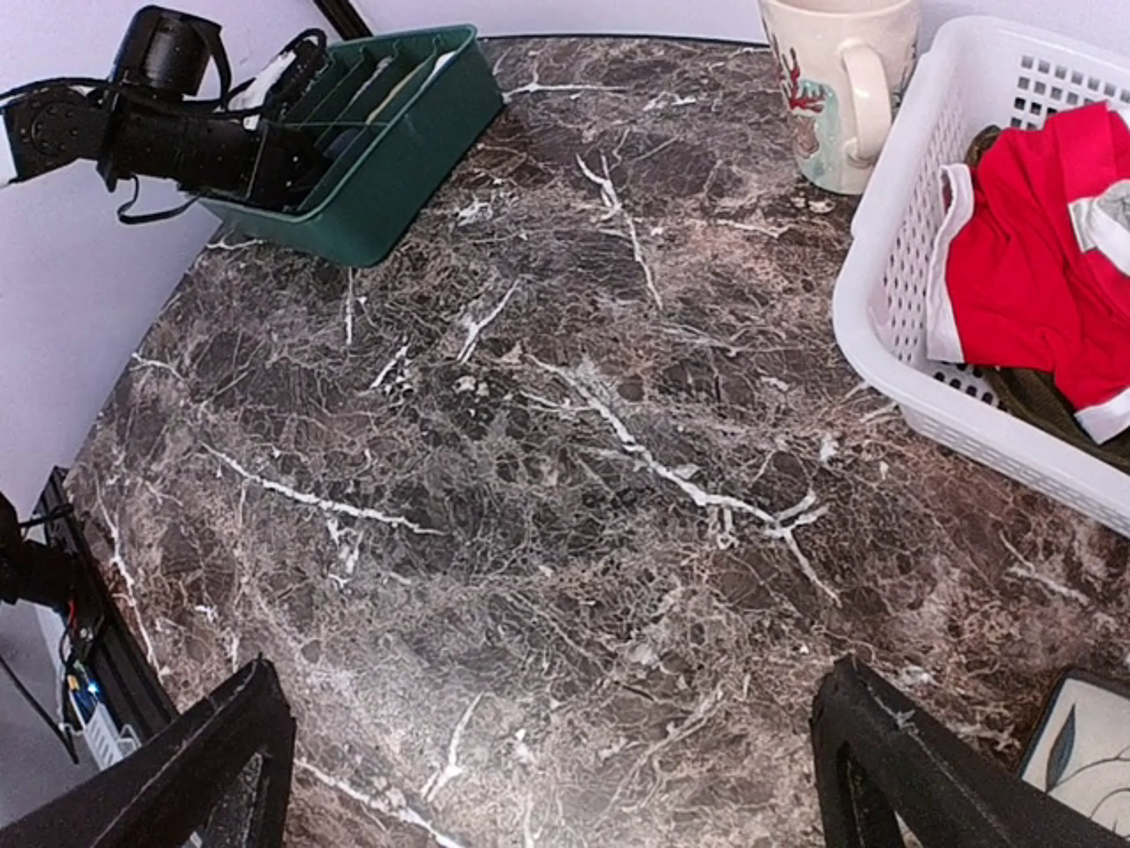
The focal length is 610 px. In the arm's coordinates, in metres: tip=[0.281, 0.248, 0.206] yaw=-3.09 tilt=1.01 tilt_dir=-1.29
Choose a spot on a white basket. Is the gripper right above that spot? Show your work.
White basket: at (991, 71)
Where the gripper would land: (699, 731)
Error right in the image ≈ 0.236 m
Error up in the image ≈ 0.288 m
Image right, in the arm's axes = (cos(yaw), sin(yaw)) = (cos(-3.09), sin(-3.09)) = (-0.999, -0.052)
Image up, in the arm's axes = (-sin(yaw), cos(yaw)) = (0.052, -0.999)
Move = error right · image right + error up · image up = 0.236 · (-0.999, -0.052) + 0.288 · (0.052, -0.999) = (-0.221, -0.300) m
Target = tip + move = (0.281, 0.248) + (-0.221, -0.300) = (0.060, -0.052) m
Distance to move = √((-0.221)² + (-0.300)²) = 0.373 m
Lined up (within 0.02 m)? 0.373 ≥ 0.02, so no
